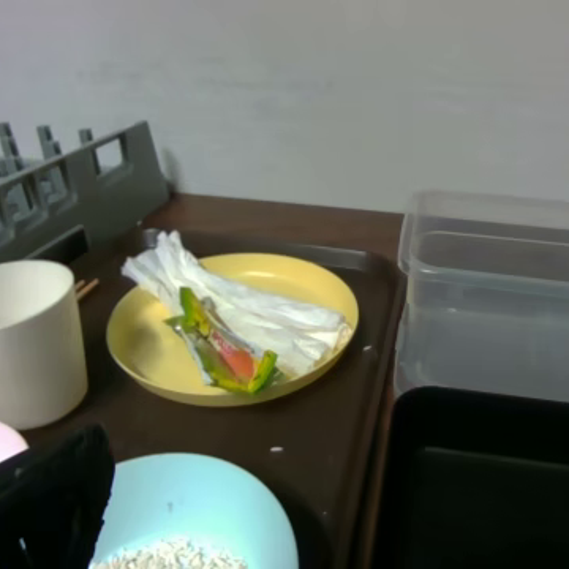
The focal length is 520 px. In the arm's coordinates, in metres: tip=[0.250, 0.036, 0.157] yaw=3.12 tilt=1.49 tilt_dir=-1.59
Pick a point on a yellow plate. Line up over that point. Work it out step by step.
Yellow plate: pixel (149, 353)
Where the gripper would land: below the picture
Error right in the picture ≈ -0.155 m
Error up in the picture ≈ 0.235 m
Picture right, in the arm's axes = (cos(yaw), sin(yaw)) = (cos(3.12), sin(3.12)) = (-1.000, 0.022)
Picture up, in the arm's axes = (-sin(yaw), cos(yaw)) = (-0.022, -1.000)
Move = error right * picture right + error up * picture up = -0.155 * (-1.000, 0.022) + 0.235 * (-0.022, -1.000) = (0.150, -0.238) m
Target = tip + move = (0.250, 0.036) + (0.150, -0.238) = (0.400, -0.202) m
Distance to move = sqrt(0.150^2 + (-0.238)^2) = 0.281 m
Lined up before the move (within 0.02 m)? 0.281 >= 0.02, so no
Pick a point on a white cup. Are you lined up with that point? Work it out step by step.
White cup: pixel (33, 345)
Where the gripper would land: below the picture
Error right in the picture ≈ -0.179 m
Error up in the picture ≈ 0.160 m
Picture right, in the arm's axes = (cos(yaw), sin(yaw)) = (cos(3.12), sin(3.12)) = (-1.000, 0.022)
Picture up, in the arm's axes = (-sin(yaw), cos(yaw)) = (-0.022, -1.000)
Move = error right * picture right + error up * picture up = -0.179 * (-1.000, 0.022) + 0.160 * (-0.022, -1.000) = (0.175, -0.164) m
Target = tip + move = (0.250, 0.036) + (0.175, -0.164) = (0.425, -0.128) m
Distance to move = sqrt(0.175^2 + (-0.164)^2) = 0.240 m
Lined up (within 0.02 m)? 0.240 >= 0.02, so no
